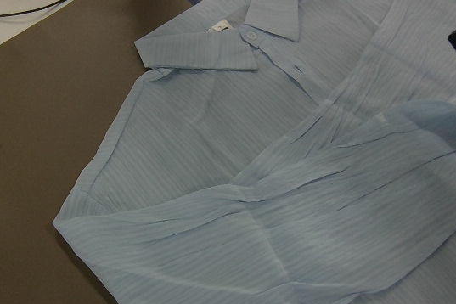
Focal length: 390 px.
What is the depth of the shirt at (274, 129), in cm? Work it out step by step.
Actual size ≈ 36.1 cm
Opposite edges: (185, 12), (391, 283)
Apparent size = √((391 - 185)² + (283 - 12)²) = 340 px
Distance from the camera = focal length · actual size / apparent size = 390 · 36.1 / 340 = 41.4 cm
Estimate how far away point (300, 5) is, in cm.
46.6
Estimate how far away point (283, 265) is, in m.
0.34
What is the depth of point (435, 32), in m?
0.45
